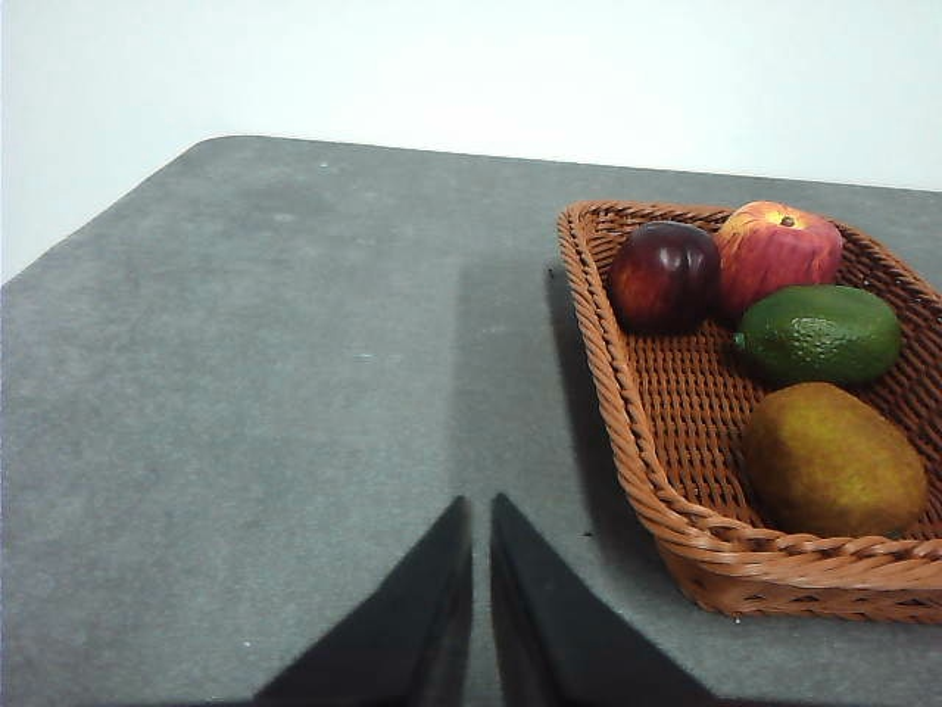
Operator: How much distance lies between the green fruit located at [805, 332] and the brown wicker basket located at [679, 398], point to point? In inches, please. A rough figure will do. Answer in JSON.
Robot: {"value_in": 3}
Operator: Does the dark purple fruit located at [666, 268] measure less than 4 inches from side to side? Answer in JSON.
Robot: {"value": true}
Operator: The dark purple fruit located at [666, 268] — depth? In inches, please. A rough figure will do. Answer in JSON.
Robot: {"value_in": 14}
